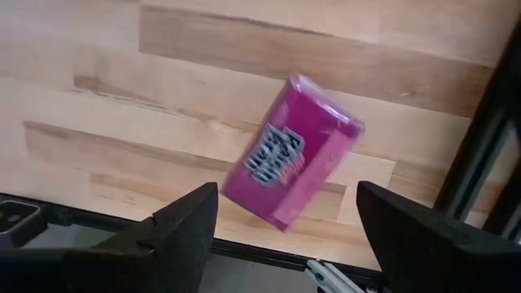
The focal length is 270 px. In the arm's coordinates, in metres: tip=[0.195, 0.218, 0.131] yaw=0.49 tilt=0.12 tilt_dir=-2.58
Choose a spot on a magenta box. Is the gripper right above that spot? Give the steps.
Magenta box: pixel (308, 133)
Going straight down, the gripper lands at: (292, 168)
Error right in the picture ≈ 0.007 m
Error up in the picture ≈ 0.017 m
Picture right, in the arm's axes = (cos(yaw), sin(yaw)) = (cos(0.49), sin(0.49)) = (0.882, 0.471)
Picture up, in the arm's axes = (-sin(yaw), cos(yaw)) = (-0.471, 0.882)
Move = error right × picture right + error up × picture up = 0.007 × (0.882, 0.471) + 0.017 × (-0.471, 0.882) = (-0.002, 0.018) m
New position = tip + move = (0.195, 0.218) + (-0.002, 0.018) = (0.193, 0.236) m
Length of the move = √((-0.002)² + 0.018²) = 0.018 m
Lined up (within 0.02 m)? 0.018 < 0.02, so yes
